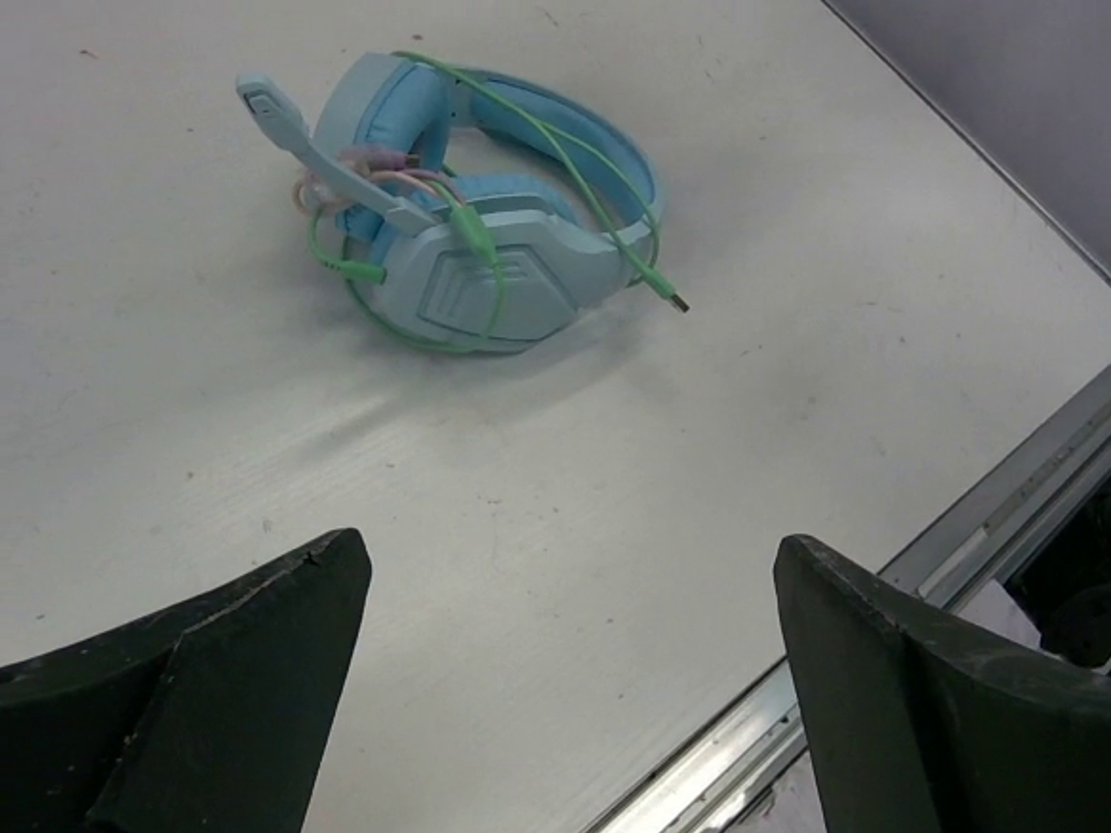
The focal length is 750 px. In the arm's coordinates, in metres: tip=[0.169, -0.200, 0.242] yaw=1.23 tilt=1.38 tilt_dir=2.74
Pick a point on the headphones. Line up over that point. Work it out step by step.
Headphones: pixel (481, 262)
Spot straight below the gripper: (445, 726)
Error right in the image ≈ -0.012 m, after correcting for the viewing angle (in raw pixels, the point is right of the landing spot)
Error up in the image ≈ 0.196 m
Image right, in the arm's axes = (cos(yaw), sin(yaw)) = (cos(1.23), sin(1.23)) = (0.334, 0.942)
Image up, in the arm's axes = (-sin(yaw), cos(yaw)) = (-0.942, 0.334)
Move = error right · image right + error up · image up = -0.012 · (0.334, 0.942) + 0.196 · (-0.942, 0.334) = (-0.189, 0.054) m
New position = tip + move = (0.169, -0.200) + (-0.189, 0.054) = (-0.020, -0.146) m
Distance to move = √((-0.189)² + 0.054²) = 0.197 m
Already lined up (within 0.02 m)? 0.197 ≥ 0.02, so no
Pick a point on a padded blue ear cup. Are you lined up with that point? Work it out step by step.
Padded blue ear cup: pixel (404, 119)
Spot straight below the gripper: (445, 726)
Error right in the image ≈ -0.057 m
Error up in the image ≈ 0.266 m
Image right, in the arm's axes = (cos(yaw), sin(yaw)) = (cos(1.23), sin(1.23)) = (0.334, 0.942)
Image up, in the arm's axes = (-sin(yaw), cos(yaw)) = (-0.942, 0.334)
Move = error right · image right + error up · image up = -0.057 · (0.334, 0.942) + 0.266 · (-0.942, 0.334) = (-0.270, 0.035) m
New position = tip + move = (0.169, -0.200) + (-0.270, 0.035) = (-0.101, -0.165) m
Distance to move = √((-0.270)² + 0.035²) = 0.272 m
Lined up (within 0.02 m)? 0.272 ≥ 0.02, so no
